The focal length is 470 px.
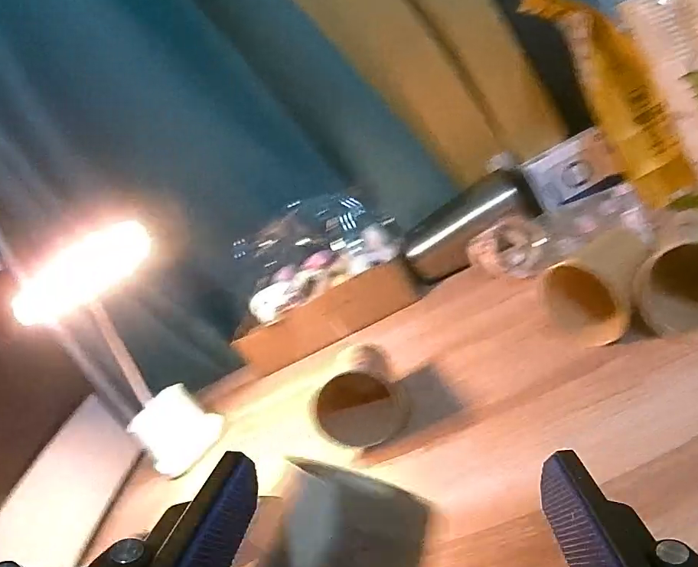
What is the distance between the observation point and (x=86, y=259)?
42.8cm

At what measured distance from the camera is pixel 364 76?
51.1cm

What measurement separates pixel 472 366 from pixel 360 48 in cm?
37.1

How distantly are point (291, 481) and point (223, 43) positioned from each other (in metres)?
0.63

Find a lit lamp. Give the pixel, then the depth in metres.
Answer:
[84, 272], 0.425 metres

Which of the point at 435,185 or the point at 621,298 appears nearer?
the point at 621,298

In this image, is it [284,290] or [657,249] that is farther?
[284,290]

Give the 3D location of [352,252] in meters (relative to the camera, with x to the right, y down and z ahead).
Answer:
(0.004, -0.040, 0.610)

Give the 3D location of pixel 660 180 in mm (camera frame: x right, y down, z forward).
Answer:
(302, -111, 384)

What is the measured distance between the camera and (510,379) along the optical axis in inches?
13.04

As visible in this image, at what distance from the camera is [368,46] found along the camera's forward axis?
492 millimetres

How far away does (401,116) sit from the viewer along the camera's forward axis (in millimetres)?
537

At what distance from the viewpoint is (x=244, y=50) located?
57.9 centimetres

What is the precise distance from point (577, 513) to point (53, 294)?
0.47 m

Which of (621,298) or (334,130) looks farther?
(334,130)

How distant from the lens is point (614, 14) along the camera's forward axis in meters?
0.33

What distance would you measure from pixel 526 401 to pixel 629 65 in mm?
336

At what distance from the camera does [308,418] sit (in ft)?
1.52
